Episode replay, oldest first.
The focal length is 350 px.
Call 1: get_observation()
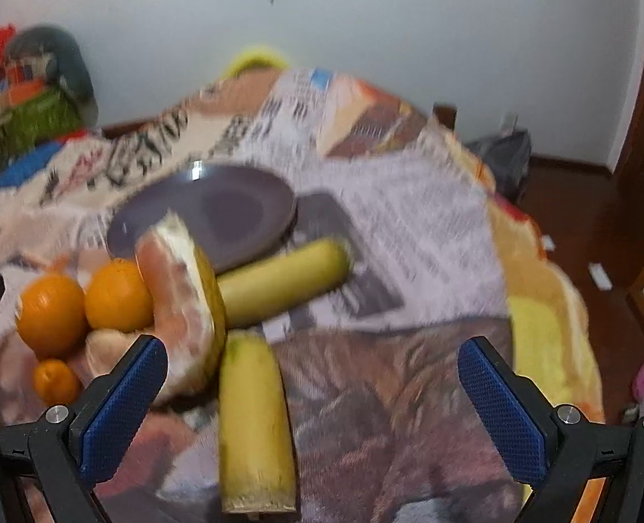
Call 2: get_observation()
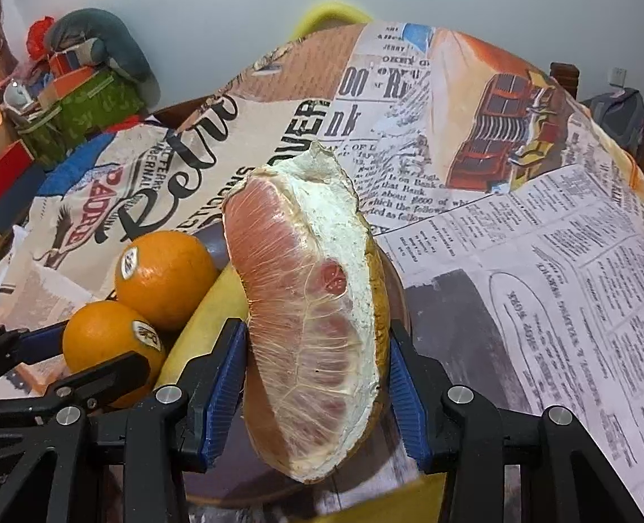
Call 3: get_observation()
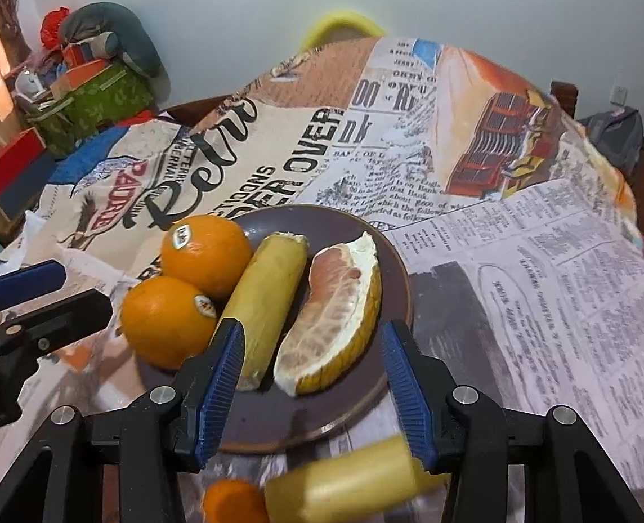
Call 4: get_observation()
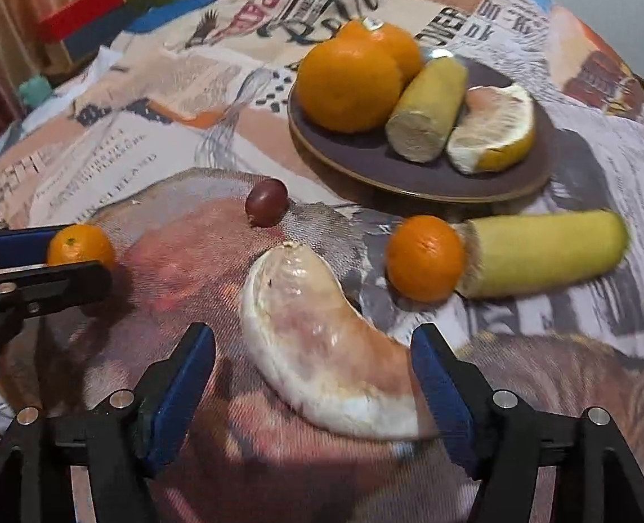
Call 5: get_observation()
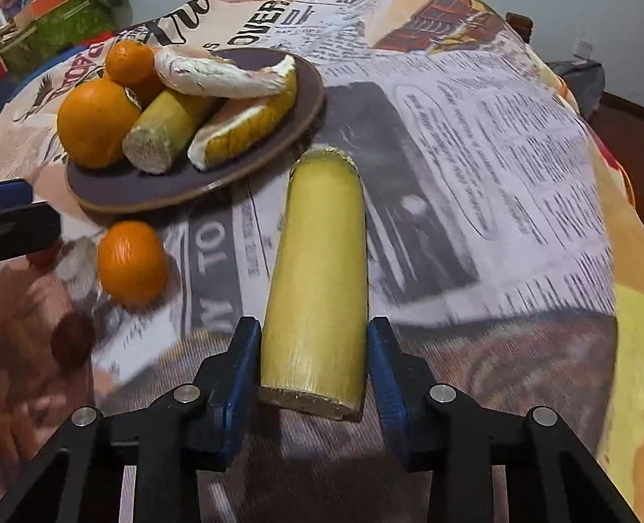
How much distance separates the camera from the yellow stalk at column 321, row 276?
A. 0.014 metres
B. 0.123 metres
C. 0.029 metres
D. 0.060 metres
B. 0.123 metres

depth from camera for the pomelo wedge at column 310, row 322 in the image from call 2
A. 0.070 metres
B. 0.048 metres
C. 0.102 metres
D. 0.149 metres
C. 0.102 metres

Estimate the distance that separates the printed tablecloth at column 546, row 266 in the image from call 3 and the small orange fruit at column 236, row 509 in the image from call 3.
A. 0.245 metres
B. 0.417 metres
A. 0.245 metres

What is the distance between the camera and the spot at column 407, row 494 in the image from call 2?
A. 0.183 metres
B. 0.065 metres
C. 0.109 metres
C. 0.109 metres

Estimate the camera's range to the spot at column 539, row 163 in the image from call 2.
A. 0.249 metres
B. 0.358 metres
A. 0.249 metres

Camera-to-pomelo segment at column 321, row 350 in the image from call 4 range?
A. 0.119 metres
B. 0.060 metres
A. 0.119 metres

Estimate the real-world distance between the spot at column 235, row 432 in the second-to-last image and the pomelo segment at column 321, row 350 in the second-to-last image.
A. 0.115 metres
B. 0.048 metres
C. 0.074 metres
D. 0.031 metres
B. 0.048 metres

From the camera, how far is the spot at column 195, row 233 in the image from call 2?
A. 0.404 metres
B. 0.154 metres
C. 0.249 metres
C. 0.249 metres

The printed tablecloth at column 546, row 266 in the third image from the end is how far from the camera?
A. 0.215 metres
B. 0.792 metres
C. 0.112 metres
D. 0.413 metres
A. 0.215 metres

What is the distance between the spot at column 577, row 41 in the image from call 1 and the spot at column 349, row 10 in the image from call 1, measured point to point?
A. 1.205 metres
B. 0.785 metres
A. 1.205 metres

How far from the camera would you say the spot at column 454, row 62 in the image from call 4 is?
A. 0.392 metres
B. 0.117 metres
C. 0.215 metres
C. 0.215 metres

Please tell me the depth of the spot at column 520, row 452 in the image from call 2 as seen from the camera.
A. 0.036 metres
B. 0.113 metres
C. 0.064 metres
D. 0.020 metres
C. 0.064 metres

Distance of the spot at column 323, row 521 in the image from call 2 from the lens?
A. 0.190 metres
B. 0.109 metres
B. 0.109 metres

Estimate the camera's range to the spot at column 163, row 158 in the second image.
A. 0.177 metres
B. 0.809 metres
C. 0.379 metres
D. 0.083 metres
C. 0.379 metres

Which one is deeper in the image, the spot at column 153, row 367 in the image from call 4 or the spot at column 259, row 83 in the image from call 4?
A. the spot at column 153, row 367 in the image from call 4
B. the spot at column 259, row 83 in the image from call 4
B. the spot at column 259, row 83 in the image from call 4

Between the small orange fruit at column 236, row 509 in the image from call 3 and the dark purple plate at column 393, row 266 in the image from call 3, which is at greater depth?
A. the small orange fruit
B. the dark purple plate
B. the dark purple plate

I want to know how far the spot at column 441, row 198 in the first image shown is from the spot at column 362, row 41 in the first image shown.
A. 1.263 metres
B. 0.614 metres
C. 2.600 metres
A. 1.263 metres

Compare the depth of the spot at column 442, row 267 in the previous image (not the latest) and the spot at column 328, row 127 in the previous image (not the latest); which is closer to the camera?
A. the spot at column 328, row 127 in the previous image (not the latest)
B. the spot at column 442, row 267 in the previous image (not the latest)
B. the spot at column 442, row 267 in the previous image (not the latest)

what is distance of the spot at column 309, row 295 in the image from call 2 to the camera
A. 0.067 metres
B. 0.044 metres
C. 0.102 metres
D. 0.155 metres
C. 0.102 metres

